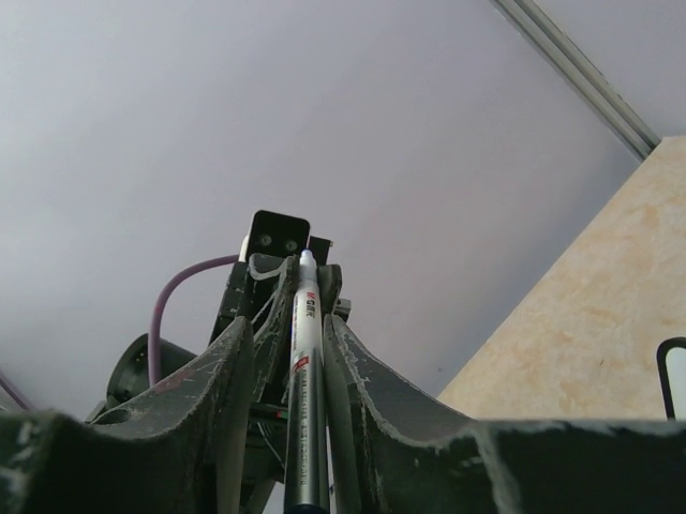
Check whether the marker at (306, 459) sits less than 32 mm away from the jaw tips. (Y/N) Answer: N.
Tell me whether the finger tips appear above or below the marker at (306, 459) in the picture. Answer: Above.
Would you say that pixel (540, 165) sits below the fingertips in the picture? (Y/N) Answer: N.
